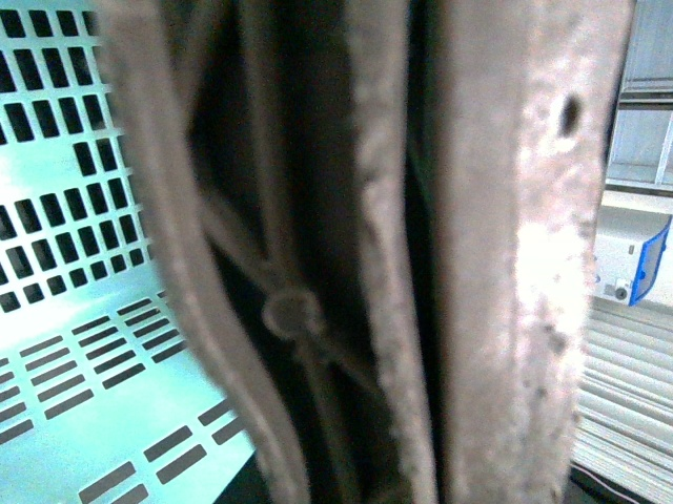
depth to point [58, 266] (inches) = 5.9
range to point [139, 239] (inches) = 6.6
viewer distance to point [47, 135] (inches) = 5.4
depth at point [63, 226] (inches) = 5.8
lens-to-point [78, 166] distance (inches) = 5.8
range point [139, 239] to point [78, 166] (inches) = 1.4
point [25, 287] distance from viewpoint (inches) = 5.8
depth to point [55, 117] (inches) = 5.4
